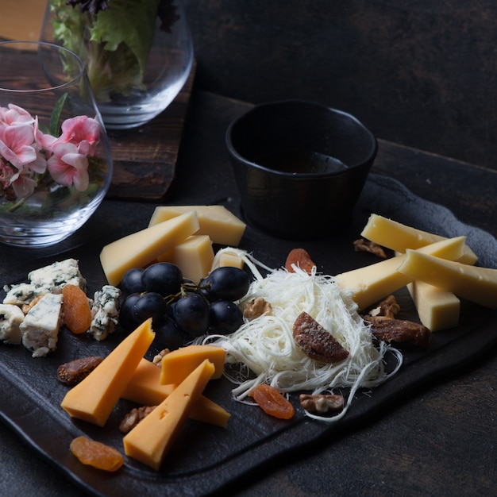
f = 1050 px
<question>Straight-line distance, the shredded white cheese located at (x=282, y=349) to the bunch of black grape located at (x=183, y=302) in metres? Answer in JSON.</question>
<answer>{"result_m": 0.058}</answer>
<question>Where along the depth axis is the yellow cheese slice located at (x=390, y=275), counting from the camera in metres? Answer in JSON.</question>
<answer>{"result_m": 0.589}</answer>
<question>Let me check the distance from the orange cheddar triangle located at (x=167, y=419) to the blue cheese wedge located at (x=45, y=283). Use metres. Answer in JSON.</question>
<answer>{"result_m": 0.128}</answer>
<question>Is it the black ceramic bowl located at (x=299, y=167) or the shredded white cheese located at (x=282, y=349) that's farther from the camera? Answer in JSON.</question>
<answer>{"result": "black ceramic bowl"}</answer>
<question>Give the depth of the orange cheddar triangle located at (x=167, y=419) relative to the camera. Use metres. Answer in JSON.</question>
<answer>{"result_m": 0.497}</answer>
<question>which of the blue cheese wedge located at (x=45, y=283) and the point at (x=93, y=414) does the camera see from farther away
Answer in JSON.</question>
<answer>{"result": "blue cheese wedge located at (x=45, y=283)"}</answer>
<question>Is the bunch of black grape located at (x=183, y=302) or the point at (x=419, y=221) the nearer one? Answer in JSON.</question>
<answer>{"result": "bunch of black grape located at (x=183, y=302)"}</answer>
